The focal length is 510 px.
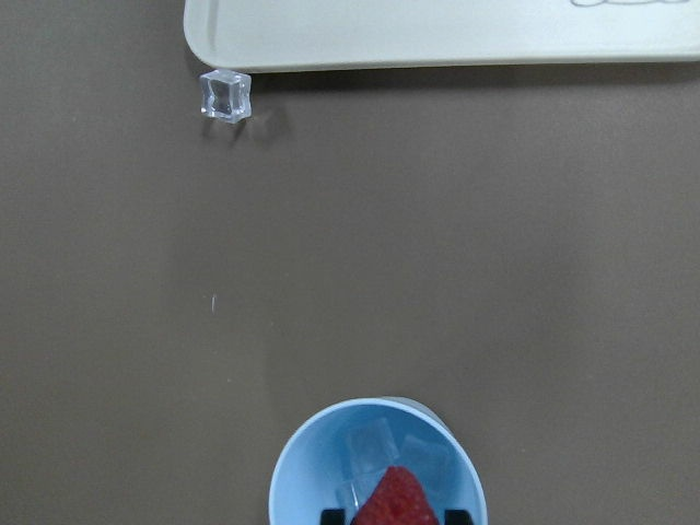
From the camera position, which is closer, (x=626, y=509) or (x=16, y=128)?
(x=626, y=509)

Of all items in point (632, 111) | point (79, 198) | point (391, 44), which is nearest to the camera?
point (632, 111)

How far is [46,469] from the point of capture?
29.1 centimetres

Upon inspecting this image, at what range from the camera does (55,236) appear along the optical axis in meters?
0.310

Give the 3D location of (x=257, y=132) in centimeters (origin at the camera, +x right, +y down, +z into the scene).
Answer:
(-5.5, -7.5, 29.5)

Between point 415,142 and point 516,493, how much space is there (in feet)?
0.612

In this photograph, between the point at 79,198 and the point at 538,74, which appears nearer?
the point at 538,74

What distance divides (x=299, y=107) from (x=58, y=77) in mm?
165

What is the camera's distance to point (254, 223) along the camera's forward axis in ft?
0.945

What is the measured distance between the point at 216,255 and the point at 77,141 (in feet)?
0.398

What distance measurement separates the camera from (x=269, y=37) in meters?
0.299

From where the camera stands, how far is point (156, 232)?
11.74 inches

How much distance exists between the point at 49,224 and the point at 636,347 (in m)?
0.337

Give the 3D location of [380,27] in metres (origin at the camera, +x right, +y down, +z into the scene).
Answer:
(0.016, -0.133, 0.288)

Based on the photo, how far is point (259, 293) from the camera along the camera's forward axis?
0.282 meters

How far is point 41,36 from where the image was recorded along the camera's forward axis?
0.333 metres

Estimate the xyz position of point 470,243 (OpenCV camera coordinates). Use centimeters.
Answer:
(6.3, -0.9, 26.5)

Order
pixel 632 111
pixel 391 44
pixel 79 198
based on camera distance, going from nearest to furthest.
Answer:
pixel 632 111 < pixel 391 44 < pixel 79 198

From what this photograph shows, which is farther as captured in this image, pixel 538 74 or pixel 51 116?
pixel 51 116

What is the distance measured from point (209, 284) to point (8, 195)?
0.152m

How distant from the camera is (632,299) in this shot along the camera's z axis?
0.247 meters

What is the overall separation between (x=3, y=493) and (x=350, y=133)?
291 mm

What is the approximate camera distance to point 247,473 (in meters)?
0.270
